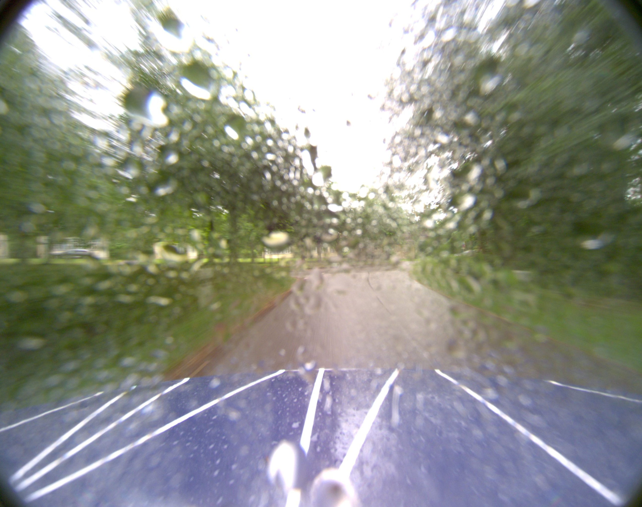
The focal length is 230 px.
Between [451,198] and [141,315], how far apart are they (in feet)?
75.3

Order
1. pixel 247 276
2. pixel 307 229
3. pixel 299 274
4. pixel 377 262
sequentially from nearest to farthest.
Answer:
1. pixel 247 276
2. pixel 299 274
3. pixel 307 229
4. pixel 377 262

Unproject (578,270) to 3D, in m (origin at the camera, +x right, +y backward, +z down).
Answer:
(8.22, -7.23, 0.48)

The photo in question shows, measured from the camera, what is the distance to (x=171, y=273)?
336 inches

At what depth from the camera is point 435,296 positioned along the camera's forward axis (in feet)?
30.4

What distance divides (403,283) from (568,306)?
7.93 metres

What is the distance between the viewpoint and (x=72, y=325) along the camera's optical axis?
428cm

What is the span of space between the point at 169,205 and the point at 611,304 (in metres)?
17.9

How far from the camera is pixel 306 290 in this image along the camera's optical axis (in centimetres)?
1049

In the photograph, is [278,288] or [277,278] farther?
[277,278]

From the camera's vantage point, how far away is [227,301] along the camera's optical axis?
7271 mm

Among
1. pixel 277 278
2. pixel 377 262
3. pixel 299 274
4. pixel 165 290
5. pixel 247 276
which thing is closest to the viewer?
pixel 165 290

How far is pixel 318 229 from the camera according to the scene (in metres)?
30.5

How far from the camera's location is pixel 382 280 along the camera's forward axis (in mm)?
15592

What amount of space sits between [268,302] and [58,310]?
15.6 feet

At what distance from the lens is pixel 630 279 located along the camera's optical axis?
812 cm

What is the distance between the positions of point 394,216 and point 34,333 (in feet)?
163

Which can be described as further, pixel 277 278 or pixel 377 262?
pixel 377 262

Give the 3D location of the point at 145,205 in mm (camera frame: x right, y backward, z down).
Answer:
(-8394, -10716, -2392)

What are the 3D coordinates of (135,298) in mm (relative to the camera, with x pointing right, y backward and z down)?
(-4549, -5495, 1024)

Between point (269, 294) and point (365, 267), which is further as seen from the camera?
point (365, 267)

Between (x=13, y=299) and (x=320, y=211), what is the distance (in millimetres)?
29276

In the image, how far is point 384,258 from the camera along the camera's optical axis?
182 ft
